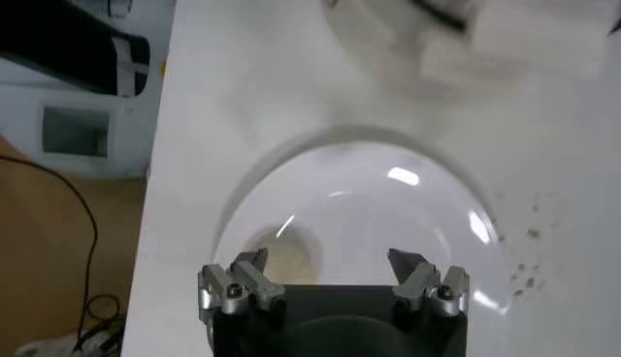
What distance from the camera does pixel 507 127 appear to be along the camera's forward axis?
379mm

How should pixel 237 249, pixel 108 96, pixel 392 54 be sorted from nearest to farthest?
pixel 237 249 < pixel 392 54 < pixel 108 96

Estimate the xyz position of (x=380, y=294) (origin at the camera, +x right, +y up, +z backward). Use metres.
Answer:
(0.033, -0.057, -0.157)

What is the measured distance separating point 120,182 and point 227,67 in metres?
0.87

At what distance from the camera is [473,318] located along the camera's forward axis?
0.35 metres

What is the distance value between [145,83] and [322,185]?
2.371 ft

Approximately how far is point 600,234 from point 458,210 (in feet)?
0.61

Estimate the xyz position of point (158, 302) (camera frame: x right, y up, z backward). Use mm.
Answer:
(-166, -131, -338)

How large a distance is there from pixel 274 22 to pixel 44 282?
1.17 meters

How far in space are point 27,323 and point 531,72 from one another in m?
1.46

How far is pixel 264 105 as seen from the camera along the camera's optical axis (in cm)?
36.2

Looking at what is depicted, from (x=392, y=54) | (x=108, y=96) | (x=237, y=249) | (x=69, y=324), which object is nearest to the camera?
(x=237, y=249)

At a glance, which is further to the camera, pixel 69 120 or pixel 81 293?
pixel 81 293

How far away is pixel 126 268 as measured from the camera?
1033 millimetres

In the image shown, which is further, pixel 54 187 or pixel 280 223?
pixel 54 187

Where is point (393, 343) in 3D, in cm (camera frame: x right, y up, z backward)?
(3.1, -6.4, -12.3)

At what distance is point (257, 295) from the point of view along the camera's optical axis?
0.15m

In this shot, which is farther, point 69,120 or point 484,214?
point 69,120

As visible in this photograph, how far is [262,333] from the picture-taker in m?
0.13

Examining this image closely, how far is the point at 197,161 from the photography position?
35.2 cm

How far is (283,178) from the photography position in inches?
13.17

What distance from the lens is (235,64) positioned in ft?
1.19

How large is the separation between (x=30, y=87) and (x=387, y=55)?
944 mm
